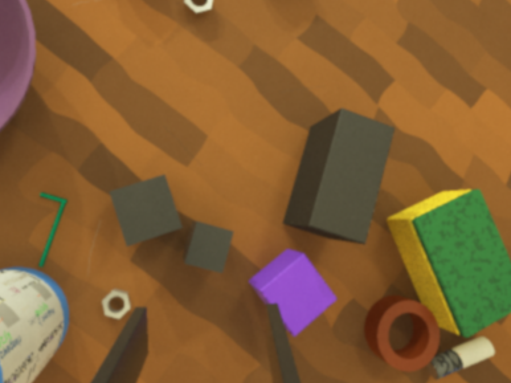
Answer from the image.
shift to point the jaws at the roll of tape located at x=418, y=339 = 0.147 m right and 0.079 m down
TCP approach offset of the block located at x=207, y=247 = 0.106 m
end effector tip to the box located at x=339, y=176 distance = 0.138 m
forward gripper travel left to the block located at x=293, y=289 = 0.111 m
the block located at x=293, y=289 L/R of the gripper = right
